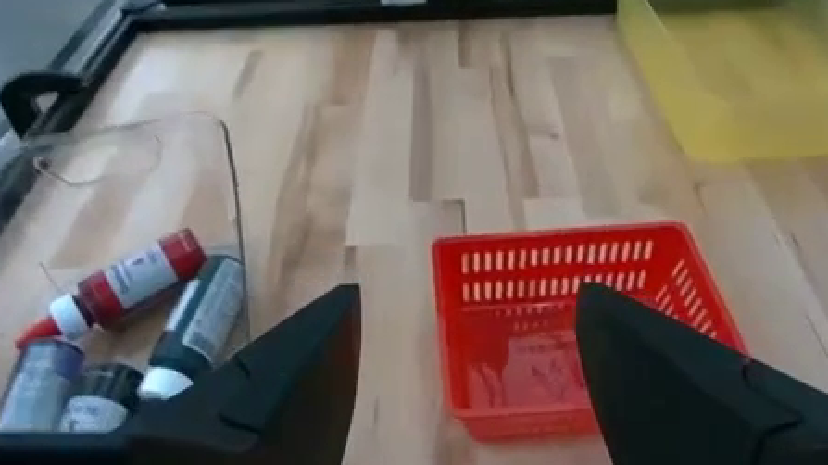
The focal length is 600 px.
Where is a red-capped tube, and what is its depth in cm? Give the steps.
Position in the image: (119, 288)
Edge pixels: (98, 273), (120, 318)
Size in the image = √((120 − 98)² + (318 − 273)²) = 50 px
True size ≈ 3.1 cm
Distance from the camera = focal length × true size / size in the image = 600 × 3.1 / 50 = 37.2 cm
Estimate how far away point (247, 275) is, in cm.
41.7
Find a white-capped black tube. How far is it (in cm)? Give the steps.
Position in the image: (210, 306)
Edge pixels: (168, 318), (223, 346)
Size in the image = √((223 − 168)² + (346 − 318)²) = 62 px
True size ≈ 3.5 cm
Distance from the camera = focal length × true size / size in the image = 600 × 3.5 / 62 = 33.9 cm
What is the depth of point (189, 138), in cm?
53.2
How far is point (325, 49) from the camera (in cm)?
62.5
